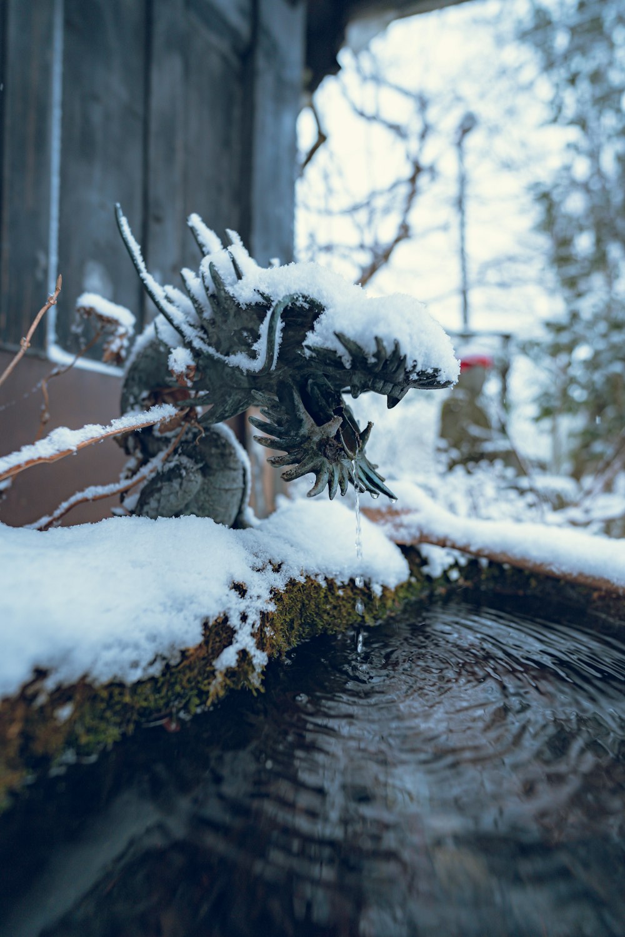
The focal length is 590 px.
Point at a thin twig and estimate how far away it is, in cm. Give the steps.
Position in the image: (108, 487)
Edge pixels: (31, 528), (187, 425)
Span in the image = √((187 − 31)² + (528 − 425)²) = 187 px
True span ≈ 20.8 cm
Depth = focal length × true span ÷ span in the image = 590 × 20.8 ÷ 187 = 65.6 cm
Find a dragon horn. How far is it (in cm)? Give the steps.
Position in the image: (144, 273)
Edge pixels: (115, 205), (185, 338)
Span in the image = √((185 − 115)² + (338 − 205)²) = 150 px
True span ≈ 15.5 cm
Depth = focal length × true span ÷ span in the image = 590 × 15.5 ÷ 150 = 61.0 cm
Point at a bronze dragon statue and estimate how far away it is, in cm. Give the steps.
Position in the image: (271, 374)
Edge pixels: (122, 408), (445, 335)
Span in the image = √((445 − 122)² + (408 − 335)²) = 331 px
True span ≈ 32.7 cm
Depth = focal length × true span ÷ span in the image = 590 × 32.7 ÷ 331 = 58.3 cm
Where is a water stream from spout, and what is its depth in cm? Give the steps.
Position in the image: (359, 535)
Edge pixels: (357, 449), (360, 614)
Span in the image = √((360 − 357)² + (614 − 449)²) = 165 px
True span ≈ 19.7 cm
Depth = focal length × true span ÷ span in the image = 590 × 19.7 ÷ 165 = 70.4 cm
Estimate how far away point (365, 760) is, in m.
0.44
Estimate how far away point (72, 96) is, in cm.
99.1
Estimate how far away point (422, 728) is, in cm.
47.5
